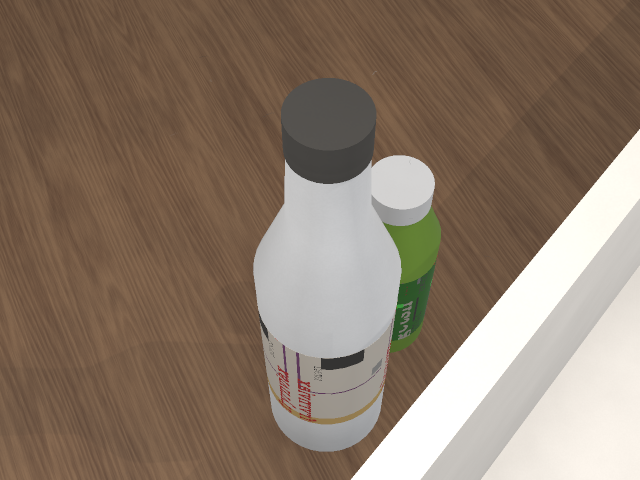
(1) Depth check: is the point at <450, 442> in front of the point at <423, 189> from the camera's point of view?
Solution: yes
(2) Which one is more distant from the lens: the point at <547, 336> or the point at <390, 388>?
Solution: point at <390, 388>
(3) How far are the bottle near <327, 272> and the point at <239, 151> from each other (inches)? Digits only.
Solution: 10.2
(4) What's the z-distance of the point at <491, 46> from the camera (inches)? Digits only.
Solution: 23.8
